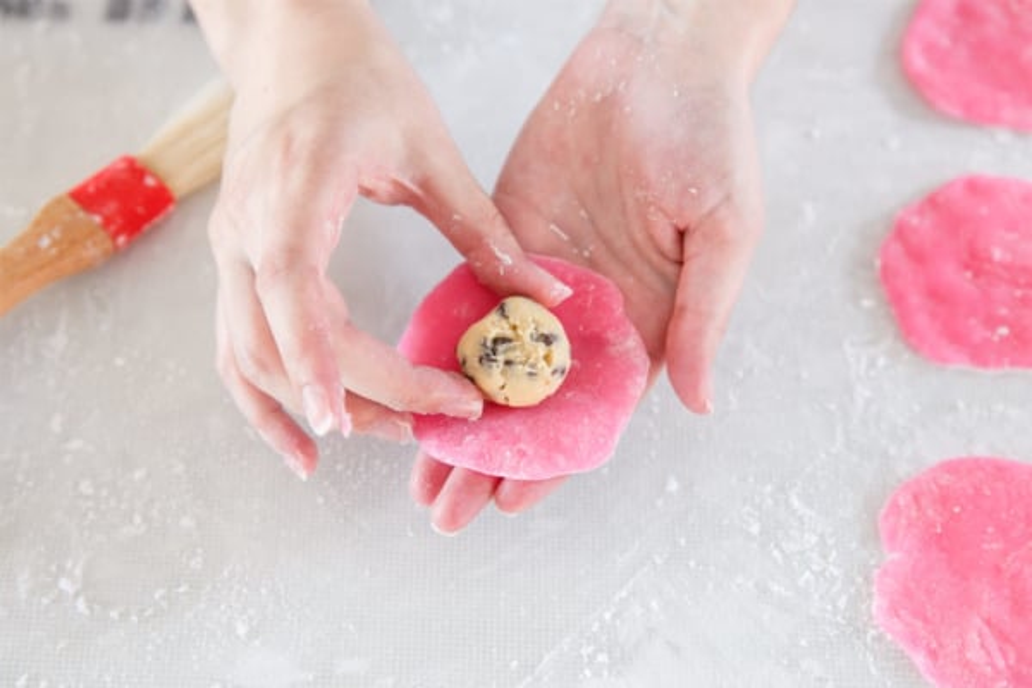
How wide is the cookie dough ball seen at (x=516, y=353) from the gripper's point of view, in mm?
34 millimetres.
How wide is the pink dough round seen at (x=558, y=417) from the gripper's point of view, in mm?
79 millimetres.
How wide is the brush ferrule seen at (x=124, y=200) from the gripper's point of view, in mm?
34 millimetres.
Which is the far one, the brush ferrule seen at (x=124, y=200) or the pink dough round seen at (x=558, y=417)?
The brush ferrule.
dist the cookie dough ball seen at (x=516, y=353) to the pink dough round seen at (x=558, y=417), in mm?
26 millimetres.
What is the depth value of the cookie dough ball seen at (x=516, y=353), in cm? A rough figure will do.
53 centimetres.
